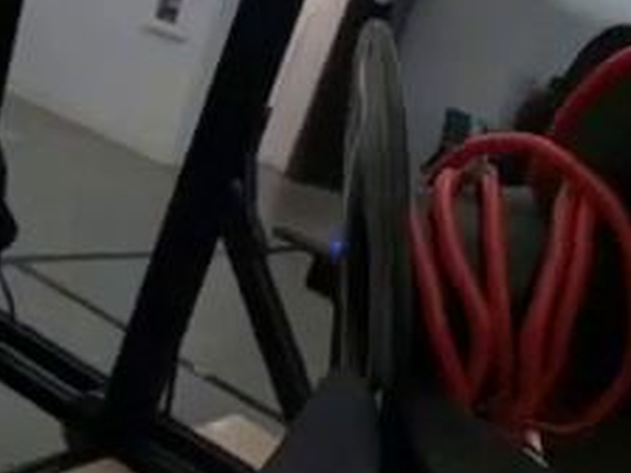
What distance is the thin dark disc near 376,212 from the camera at in centimetres?
Answer:
approximately 11.3 centimetres
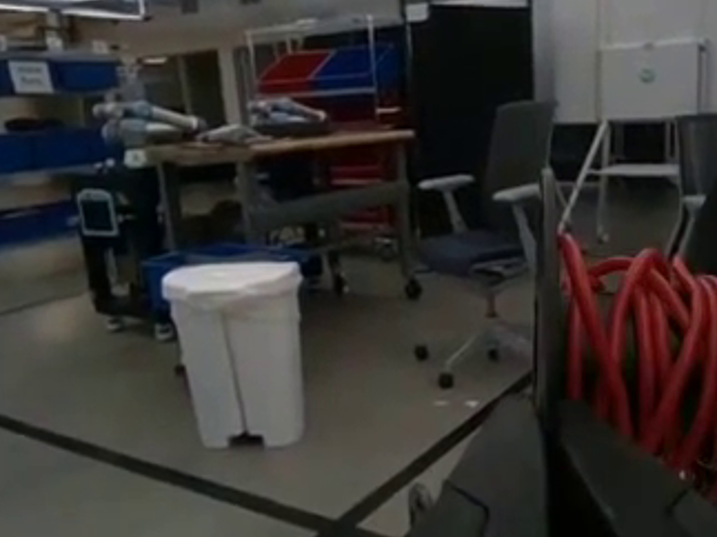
What distance is the spot at 560,36 from the camera at in centimetres?
Answer:
approximately 471.8 centimetres
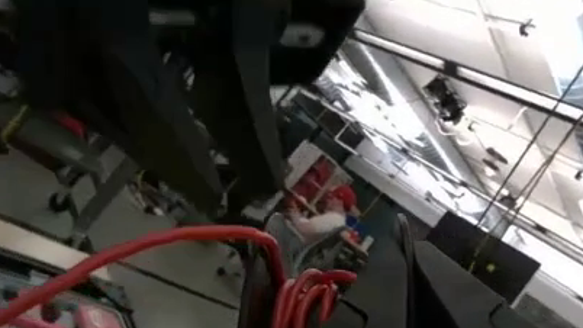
What distance is the spot at 379,322 from the camera at in centimetres?
Answer:
approximately 6.4 centimetres
